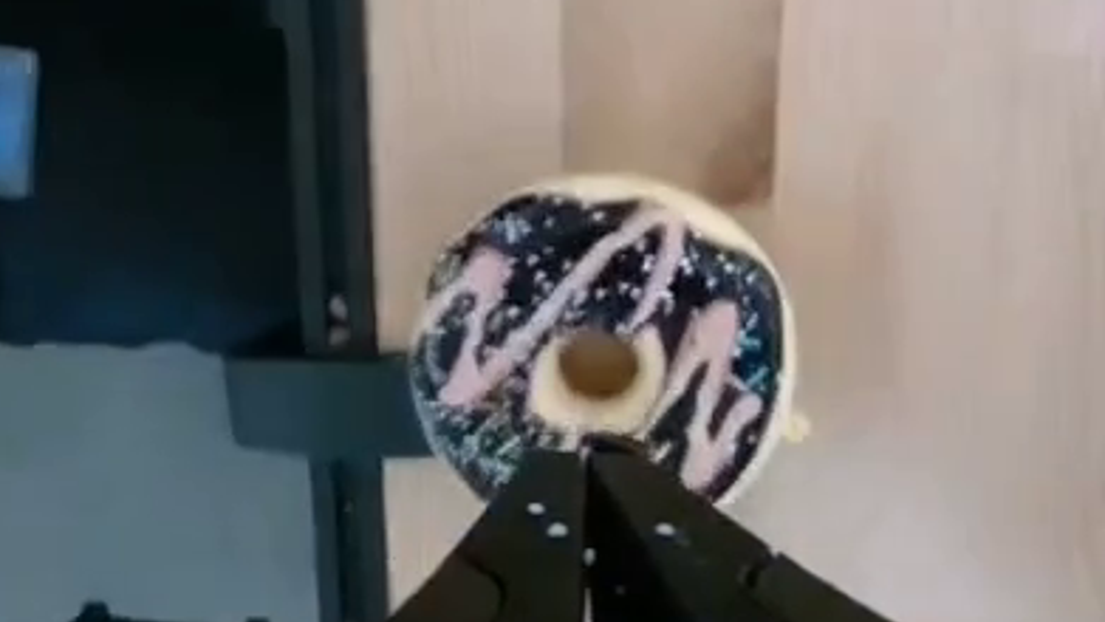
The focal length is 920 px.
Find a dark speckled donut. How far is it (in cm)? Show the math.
Pixel: (606, 346)
Edges: (417, 334), (793, 343)
Size in the image = √((793 - 417)² + (343 - 334)²) = 376 px
Actual size ≈ 7.7 cm
Distance from the camera = focal length · actual size / size in the image = 920 · 7.7 / 376 = 18.8 cm
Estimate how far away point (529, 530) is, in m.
0.080
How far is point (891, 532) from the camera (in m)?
0.211
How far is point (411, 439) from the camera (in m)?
0.220
